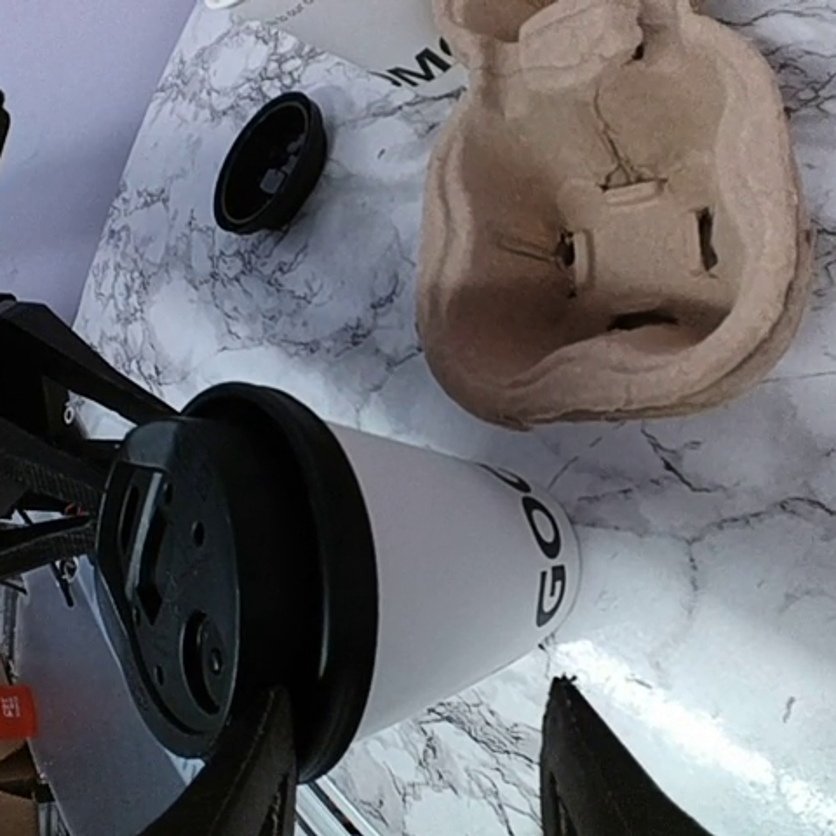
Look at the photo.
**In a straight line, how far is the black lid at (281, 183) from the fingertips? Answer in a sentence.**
The gap from the gripper tips to the black lid at (281, 183) is around 0.271 m.

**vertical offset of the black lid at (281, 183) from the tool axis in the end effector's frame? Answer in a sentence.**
For the arm to point straight at the black lid at (281, 183), its up/down shift in the gripper's own frame is 0.067 m up.

